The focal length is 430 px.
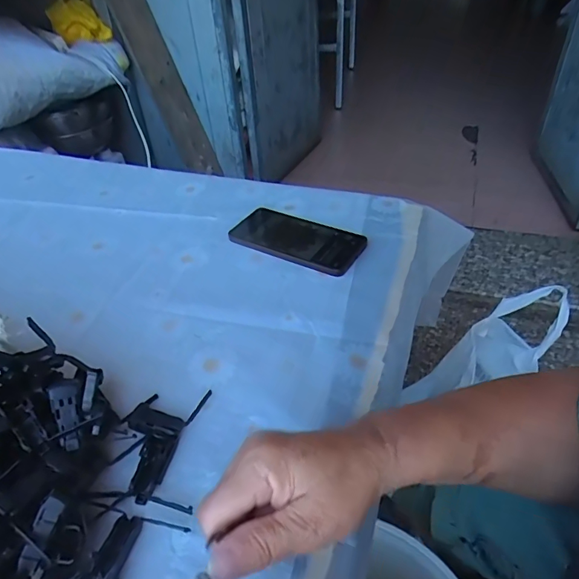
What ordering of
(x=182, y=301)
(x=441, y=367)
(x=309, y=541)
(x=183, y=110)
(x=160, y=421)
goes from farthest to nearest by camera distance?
(x=183, y=110) → (x=441, y=367) → (x=182, y=301) → (x=160, y=421) → (x=309, y=541)

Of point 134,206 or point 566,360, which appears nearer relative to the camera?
point 134,206

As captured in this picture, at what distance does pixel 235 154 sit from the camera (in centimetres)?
147.0

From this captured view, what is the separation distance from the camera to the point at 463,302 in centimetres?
113.1

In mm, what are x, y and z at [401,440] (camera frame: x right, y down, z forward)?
(68, 92, 265)

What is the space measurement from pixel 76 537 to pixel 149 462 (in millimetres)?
68

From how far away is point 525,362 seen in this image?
29.38 inches

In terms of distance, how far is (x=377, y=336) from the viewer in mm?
422

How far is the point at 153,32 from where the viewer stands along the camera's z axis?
1.279 meters

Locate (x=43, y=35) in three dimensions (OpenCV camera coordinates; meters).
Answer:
(-0.678, -0.700, 1.200)

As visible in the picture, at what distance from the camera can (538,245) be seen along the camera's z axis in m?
1.230

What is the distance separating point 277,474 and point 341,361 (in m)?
0.178

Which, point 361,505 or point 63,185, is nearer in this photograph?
point 361,505

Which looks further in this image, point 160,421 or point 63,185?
point 63,185

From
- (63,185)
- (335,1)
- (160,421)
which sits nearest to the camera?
(160,421)

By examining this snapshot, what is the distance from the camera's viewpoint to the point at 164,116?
1.324 meters

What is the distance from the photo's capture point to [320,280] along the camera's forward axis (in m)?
0.493

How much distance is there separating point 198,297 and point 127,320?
0.077 meters

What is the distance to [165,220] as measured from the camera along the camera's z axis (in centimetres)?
61.4

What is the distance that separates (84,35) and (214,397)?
4.380 ft

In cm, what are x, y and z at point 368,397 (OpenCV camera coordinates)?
(6.8, 9.2, 37.1)

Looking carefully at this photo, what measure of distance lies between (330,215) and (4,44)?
932mm

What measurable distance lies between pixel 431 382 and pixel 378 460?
0.605 m
